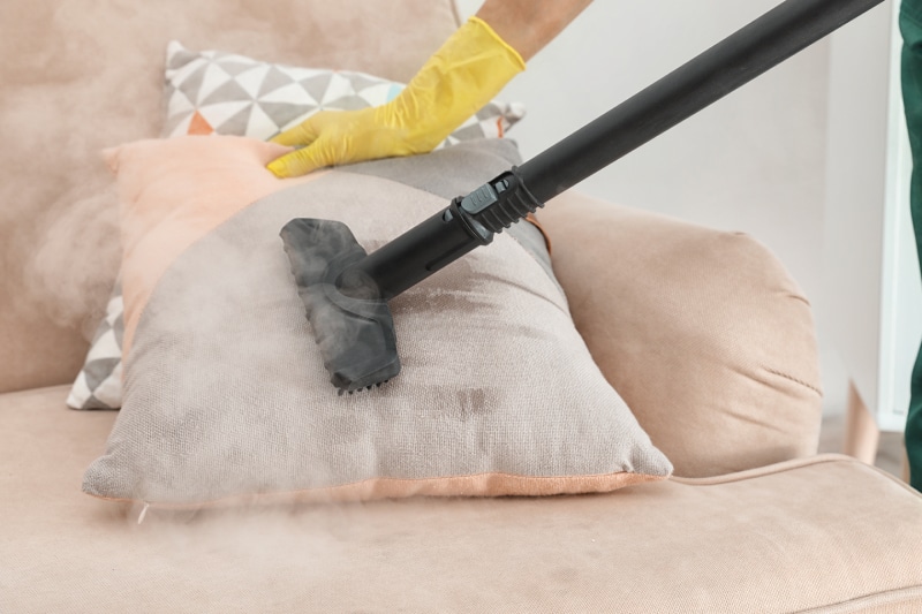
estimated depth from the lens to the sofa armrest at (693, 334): 39.2 in
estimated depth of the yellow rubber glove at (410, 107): 45.2 in
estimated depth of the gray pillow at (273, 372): 34.6 in
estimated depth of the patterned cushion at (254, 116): 47.7 in
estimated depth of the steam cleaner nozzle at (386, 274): 36.5 in
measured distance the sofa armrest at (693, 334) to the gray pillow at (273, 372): 13.1 in
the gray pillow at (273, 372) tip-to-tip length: 15.7 in
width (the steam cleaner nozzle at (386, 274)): 4.6 in
